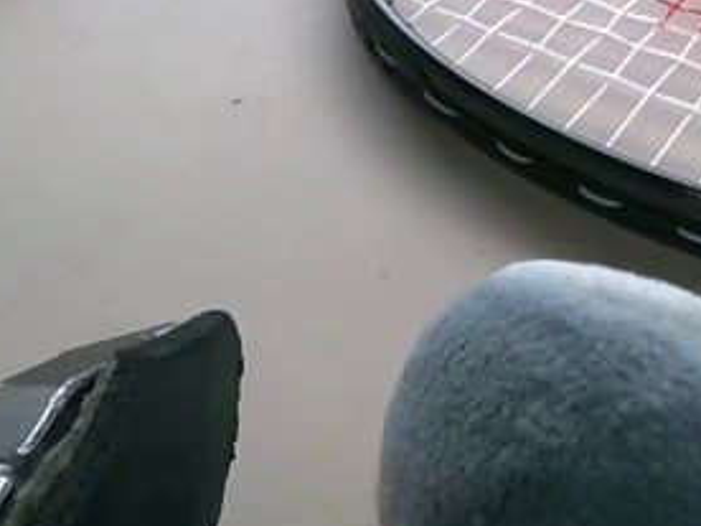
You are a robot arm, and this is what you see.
So how far is the spot at pixel (x=176, y=428) from the spot at pixel (x=669, y=334) in meters?
0.060

The spot at pixel (x=669, y=334) vs the spot at pixel (x=74, y=308): is the first one nearer the camera?
Yes

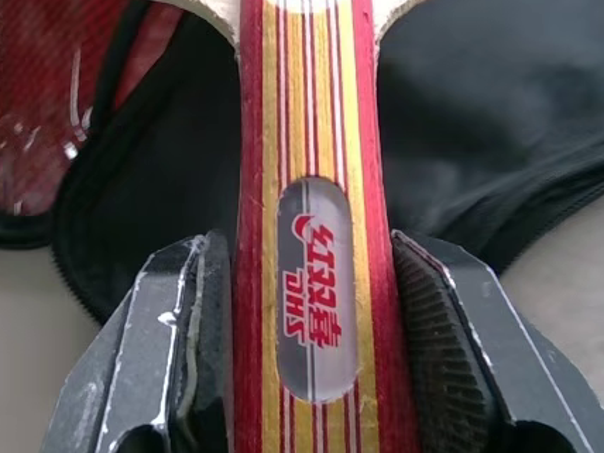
So how far is the spot at pixel (x=220, y=236) from the spot at pixel (x=244, y=192) in meters?
0.008

The spot at pixel (x=586, y=415) vs the spot at pixel (x=371, y=383): is the first one nearer the camera?
Yes

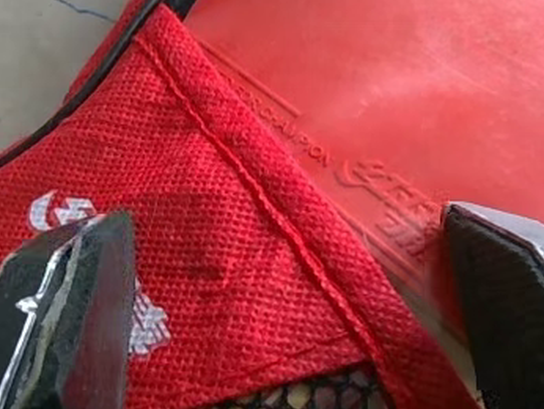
So how far is the spot at pixel (x=214, y=198) from the spot at pixel (x=57, y=10) in meters?
0.081

The spot at pixel (x=57, y=10) vs the spot at pixel (x=505, y=167): is the first one nearer the camera?
No

